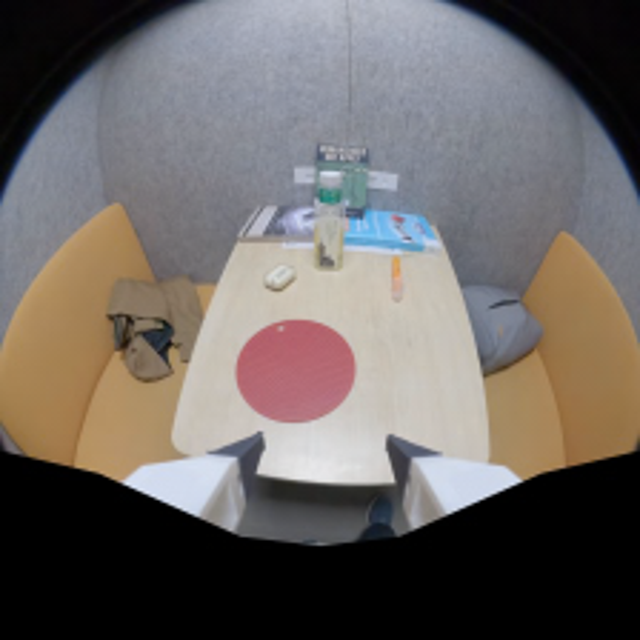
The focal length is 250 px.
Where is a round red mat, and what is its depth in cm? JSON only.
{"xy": [295, 370], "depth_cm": 35.3}
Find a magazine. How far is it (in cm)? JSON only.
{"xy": [281, 218], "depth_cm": 64.7}
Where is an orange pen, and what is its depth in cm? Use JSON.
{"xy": [398, 278], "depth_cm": 47.0}
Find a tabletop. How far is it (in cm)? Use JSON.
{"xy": [415, 364], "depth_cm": 36.0}
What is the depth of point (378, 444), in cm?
28.1
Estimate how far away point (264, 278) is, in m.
0.470
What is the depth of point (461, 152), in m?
0.497
